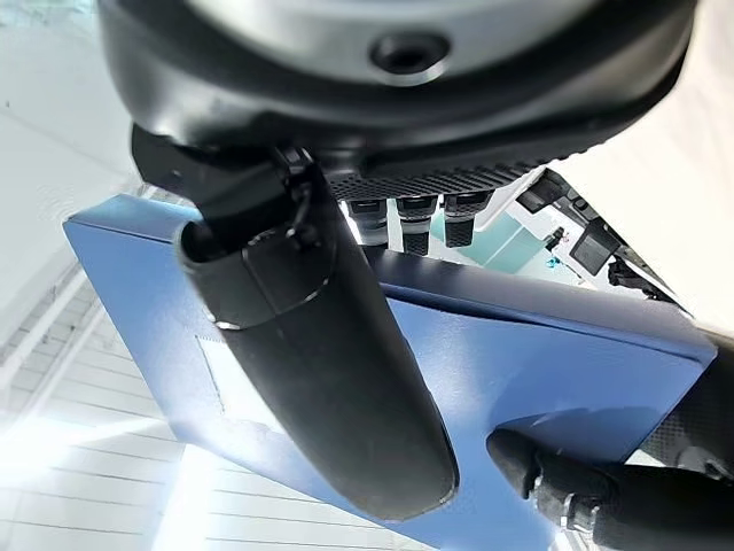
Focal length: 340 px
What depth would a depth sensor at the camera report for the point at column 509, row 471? Maybe 14.6 cm.
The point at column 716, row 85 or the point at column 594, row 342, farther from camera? The point at column 716, row 85 sits farther back.
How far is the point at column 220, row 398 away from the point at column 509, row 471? approx 15.3 cm
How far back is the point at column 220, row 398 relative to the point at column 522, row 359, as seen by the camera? About 7.5 cm further away.
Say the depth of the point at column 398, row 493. About 7.7 cm from the camera.
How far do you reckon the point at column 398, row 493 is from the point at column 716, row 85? 20.5 cm or so.
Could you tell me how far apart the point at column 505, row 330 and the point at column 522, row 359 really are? Somewhere around 1.5 cm.
